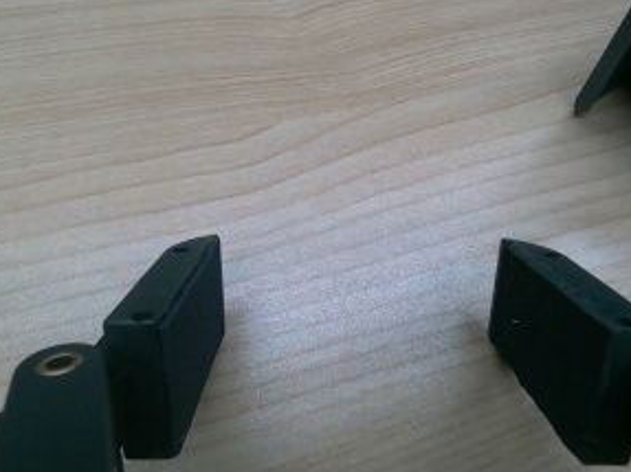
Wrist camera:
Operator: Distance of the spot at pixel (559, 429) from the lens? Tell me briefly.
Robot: I'd say 7.5 centimetres.
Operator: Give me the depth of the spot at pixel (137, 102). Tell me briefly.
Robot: Roughly 14.6 centimetres from the viewpoint.
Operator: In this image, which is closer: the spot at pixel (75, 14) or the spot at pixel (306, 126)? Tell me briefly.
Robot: The spot at pixel (306, 126) is in front.
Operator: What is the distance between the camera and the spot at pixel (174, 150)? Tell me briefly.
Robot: I'd say 13.7 centimetres.
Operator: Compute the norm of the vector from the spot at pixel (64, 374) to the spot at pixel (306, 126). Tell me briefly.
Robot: I get 10.0 centimetres.
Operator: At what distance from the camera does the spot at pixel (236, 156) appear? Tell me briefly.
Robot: About 13.6 centimetres from the camera.
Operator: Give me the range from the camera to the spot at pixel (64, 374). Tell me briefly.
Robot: The spot at pixel (64, 374) sits about 6.0 centimetres away.
